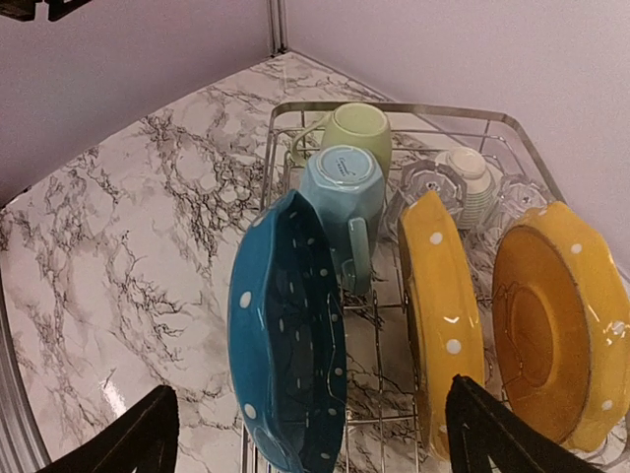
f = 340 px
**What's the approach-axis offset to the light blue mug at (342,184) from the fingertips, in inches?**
Approximately 7.4 in

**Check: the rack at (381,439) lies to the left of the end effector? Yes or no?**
No

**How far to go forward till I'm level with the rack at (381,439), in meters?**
Approximately 0.096 m

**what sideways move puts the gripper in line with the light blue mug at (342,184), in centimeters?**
2.7 cm to the right

